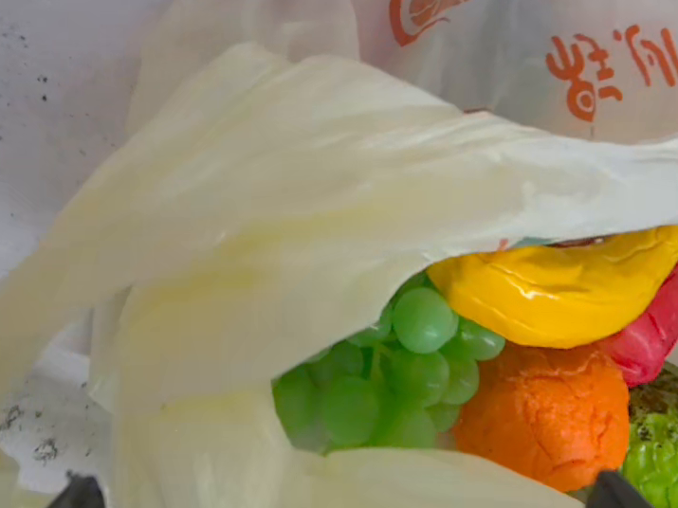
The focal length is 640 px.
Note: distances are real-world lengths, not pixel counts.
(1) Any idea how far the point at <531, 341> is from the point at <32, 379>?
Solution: 150 millimeters
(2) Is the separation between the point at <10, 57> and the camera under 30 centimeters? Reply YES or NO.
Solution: YES
